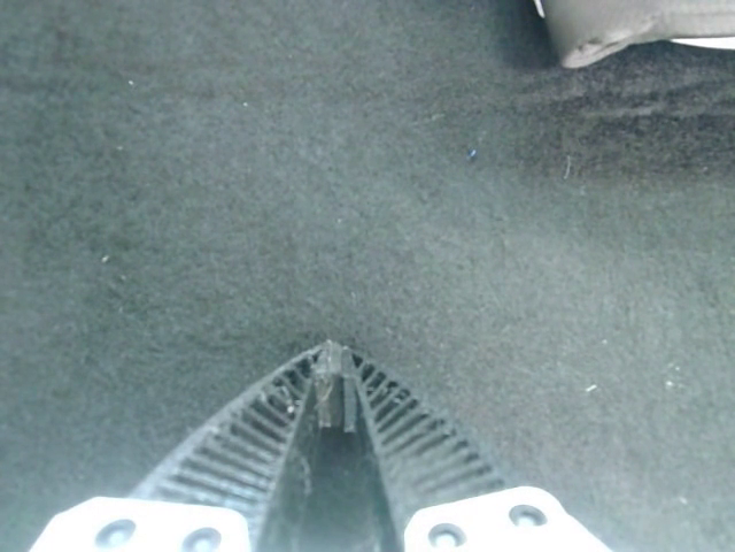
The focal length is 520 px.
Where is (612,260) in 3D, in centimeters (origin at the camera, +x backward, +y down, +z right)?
(-14.2, -0.4, 6.3)

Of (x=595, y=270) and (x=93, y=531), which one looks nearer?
(x=93, y=531)

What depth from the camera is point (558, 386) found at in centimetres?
13.5

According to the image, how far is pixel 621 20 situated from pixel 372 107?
0.067 m

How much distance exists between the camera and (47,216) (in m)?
0.140

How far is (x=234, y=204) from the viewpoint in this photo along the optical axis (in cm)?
14.2

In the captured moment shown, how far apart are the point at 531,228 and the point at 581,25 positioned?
0.052m

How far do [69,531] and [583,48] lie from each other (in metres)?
0.150

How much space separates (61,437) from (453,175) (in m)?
0.122

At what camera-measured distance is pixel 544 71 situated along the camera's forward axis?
0.153m

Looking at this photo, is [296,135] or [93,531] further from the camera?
[296,135]

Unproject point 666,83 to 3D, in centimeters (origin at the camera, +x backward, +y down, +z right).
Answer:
(-15.4, -5.7, 8.4)

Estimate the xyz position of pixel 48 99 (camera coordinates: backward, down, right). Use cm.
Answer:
(-14.7, -5.0, -9.5)

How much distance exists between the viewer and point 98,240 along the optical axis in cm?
13.9

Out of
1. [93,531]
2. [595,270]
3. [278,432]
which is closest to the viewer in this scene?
[93,531]

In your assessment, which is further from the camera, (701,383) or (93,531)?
(701,383)

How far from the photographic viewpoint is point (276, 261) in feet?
0.458

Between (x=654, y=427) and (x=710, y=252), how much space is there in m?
0.051

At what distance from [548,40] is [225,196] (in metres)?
0.105

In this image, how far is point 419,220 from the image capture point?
14.3cm

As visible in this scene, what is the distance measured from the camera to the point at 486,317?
13.8 centimetres

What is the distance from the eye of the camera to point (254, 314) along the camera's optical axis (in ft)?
0.448

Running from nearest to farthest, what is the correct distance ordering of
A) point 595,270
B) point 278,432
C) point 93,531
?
1. point 93,531
2. point 278,432
3. point 595,270
